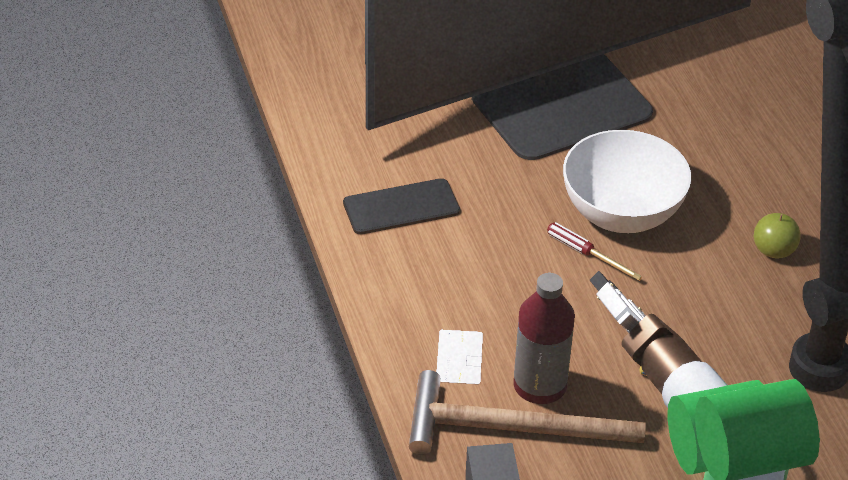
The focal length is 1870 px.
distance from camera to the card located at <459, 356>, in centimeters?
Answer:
In this image, the depth of the card located at <459, 356> is roughly 230 cm.
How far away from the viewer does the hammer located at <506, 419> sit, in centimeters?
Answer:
The depth of the hammer located at <506, 419> is 220 cm.
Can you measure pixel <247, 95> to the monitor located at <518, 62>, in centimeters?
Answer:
As the crow flies, pixel <247, 95> to the monitor located at <518, 62> is 124 cm.
